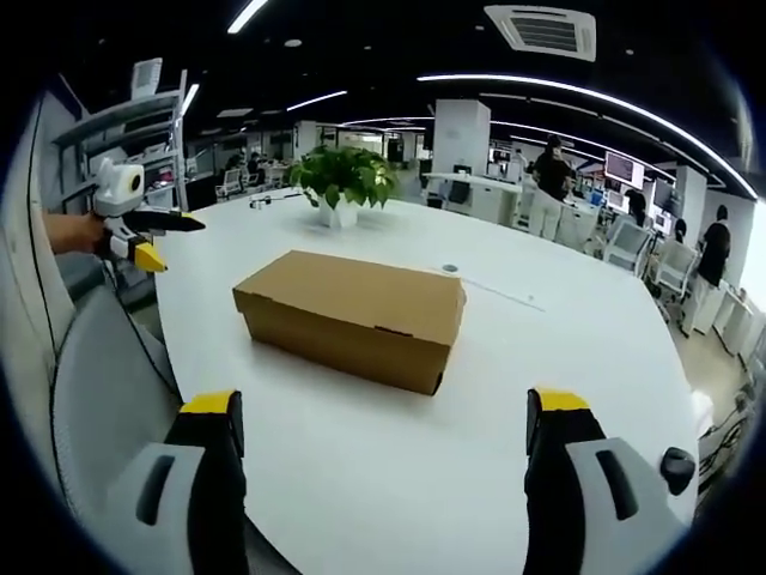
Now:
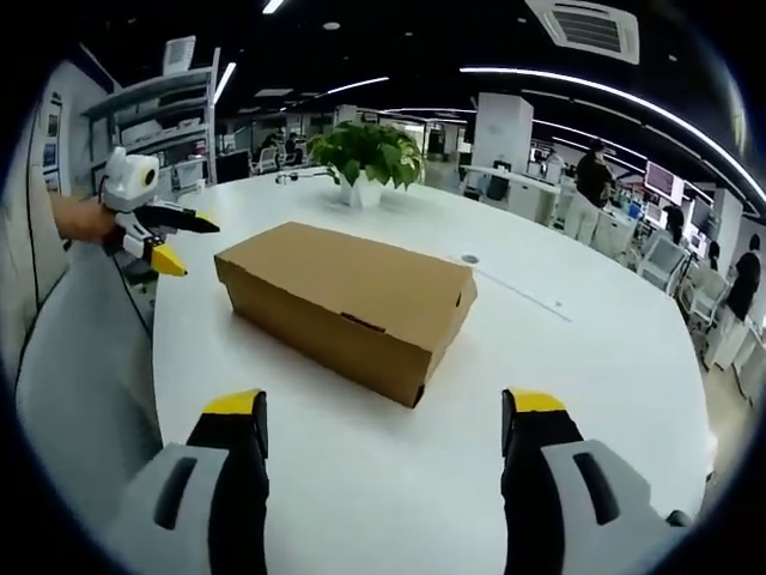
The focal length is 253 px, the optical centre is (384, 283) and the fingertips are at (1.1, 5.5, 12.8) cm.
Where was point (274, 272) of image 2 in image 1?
[298, 299]
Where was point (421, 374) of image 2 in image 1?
[441, 365]
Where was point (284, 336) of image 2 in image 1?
[304, 352]
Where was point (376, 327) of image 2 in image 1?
[405, 333]
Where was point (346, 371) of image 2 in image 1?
[367, 374]
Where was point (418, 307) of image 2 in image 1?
[429, 315]
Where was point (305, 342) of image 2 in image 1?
[326, 354]
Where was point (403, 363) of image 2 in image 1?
[423, 359]
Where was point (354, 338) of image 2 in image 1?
[376, 345]
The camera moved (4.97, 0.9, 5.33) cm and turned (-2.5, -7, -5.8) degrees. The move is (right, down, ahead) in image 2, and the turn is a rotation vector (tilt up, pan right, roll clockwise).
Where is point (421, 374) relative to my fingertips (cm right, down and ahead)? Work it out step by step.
Match in image 1: (441, 365)
Lens distortion: small
Without the rotation = (441, 365) rotated by (2.5, 7, 5.8) degrees = (465, 362)
Disparity in x = 465 - 421 = 44 px
Pixels from centre = 465 - 384 = 81 px
Depth = (focal length * move right - pixels from centre * move ahead) / disparity = (253 * 4.97 - 81 * 5.33) / 44 = (1257.41 - 431.73) / 44 = 825.68 / 44 = 18.8 cm
Right of the camera ~ 3.0 cm
Down from the camera ~ 7.2 cm
From the fingertips = (right, down, depth) - fingertips = (3.0, 7.2, 18.8) - (1.1, 5.5, 12.8) = (1.9, 1.7, 6.0) cm
If I closed now, would that point be between the fingertips? no
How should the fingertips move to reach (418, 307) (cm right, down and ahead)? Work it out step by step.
Match in image 1: (429, 315)
Lens distortion: small
Without the rotation = (429, 315) rotated by (2.5, 7, 5.8) degrees = (458, 311)
Disparity in x = 458 - 418 = 40 px
Pixels from centre = 458 - 384 = 74 px
Depth = (focal length * move right - pixels from centre * move ahead) / disparity = (253 * 4.97 - 74 * 5.33) / 40 = (1257.41 - 394.42) / 40 = 862.99 / 40 = 21.6 cm
Right of the camera = (x - centre x) * depth / focal length = (418 - 384) * 21.6 / 253 = 2.9 cm
Down from the camera = (y - centre y) * depth / focal length = (307 - 283) * 21.6 / 253 = 2.0 cm
From the fingertips = (right, down, depth) - fingertips = (2.9, 2.0, 21.6) - (1.1, 5.5, 12.8) = (1.8, -3.5, 8.8) cm
If I closed now, would that point be between the fingertips? no
